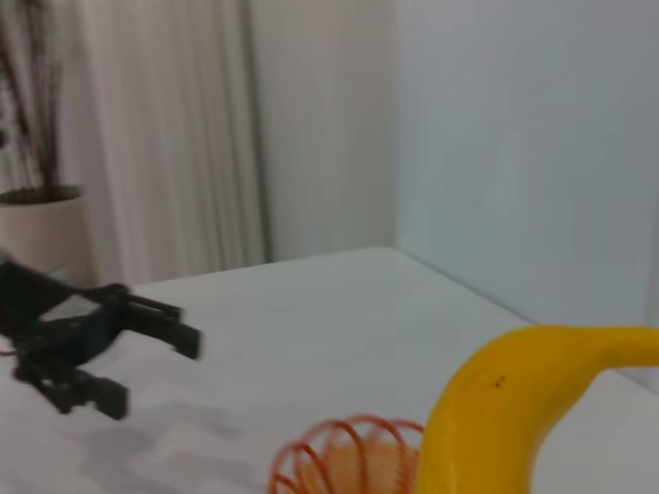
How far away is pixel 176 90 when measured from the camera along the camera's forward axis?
1.475 metres

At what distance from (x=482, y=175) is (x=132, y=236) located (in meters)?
1.072

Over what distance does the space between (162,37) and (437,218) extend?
0.923 meters

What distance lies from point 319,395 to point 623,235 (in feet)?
0.954

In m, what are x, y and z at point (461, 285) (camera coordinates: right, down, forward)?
(0.152, 0.045, 0.758)

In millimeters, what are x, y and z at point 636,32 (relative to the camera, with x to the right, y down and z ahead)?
(233, -168, 488)

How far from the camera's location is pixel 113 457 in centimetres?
45.1

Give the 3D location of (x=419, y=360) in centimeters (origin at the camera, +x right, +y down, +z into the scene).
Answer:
(7.7, 10.4, 58.0)

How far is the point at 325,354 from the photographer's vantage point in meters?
0.593

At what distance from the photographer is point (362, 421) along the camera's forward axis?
48.0 centimetres

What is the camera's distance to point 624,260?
0.537 m

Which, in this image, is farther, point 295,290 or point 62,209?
point 62,209

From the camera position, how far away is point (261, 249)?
1.717 metres

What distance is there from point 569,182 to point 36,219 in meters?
1.565

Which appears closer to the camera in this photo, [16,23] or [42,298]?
[42,298]

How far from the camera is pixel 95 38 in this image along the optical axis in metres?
1.382

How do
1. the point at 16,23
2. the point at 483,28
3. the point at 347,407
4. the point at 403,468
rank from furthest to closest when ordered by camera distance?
the point at 16,23 → the point at 483,28 → the point at 347,407 → the point at 403,468

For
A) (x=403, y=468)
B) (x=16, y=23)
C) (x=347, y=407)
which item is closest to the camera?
(x=403, y=468)

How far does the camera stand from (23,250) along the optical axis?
176.9 centimetres

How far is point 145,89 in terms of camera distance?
57.11 inches

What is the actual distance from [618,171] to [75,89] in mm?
1439

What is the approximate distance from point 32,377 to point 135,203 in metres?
1.192

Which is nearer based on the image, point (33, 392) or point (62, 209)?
point (33, 392)
